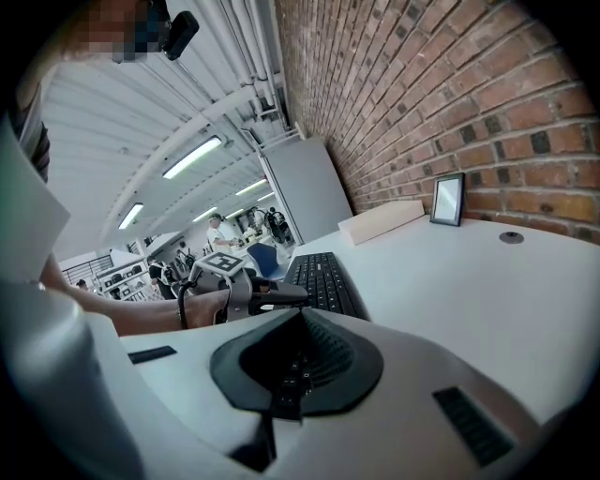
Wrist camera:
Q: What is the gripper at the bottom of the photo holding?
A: Nothing that can be seen
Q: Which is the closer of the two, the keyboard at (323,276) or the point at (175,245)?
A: the keyboard at (323,276)
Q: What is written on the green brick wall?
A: The brick wall is reddish-brown rather than green, and no writing can be seen on it.
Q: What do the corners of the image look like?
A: The corners are dark, as though the view is through a round wide-angle lens.
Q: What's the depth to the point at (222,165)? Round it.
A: 3.2 meters
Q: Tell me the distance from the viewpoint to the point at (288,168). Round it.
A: 1.1 meters
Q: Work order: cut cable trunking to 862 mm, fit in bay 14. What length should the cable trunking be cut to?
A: The cable trunking should be cut to 862 mm.
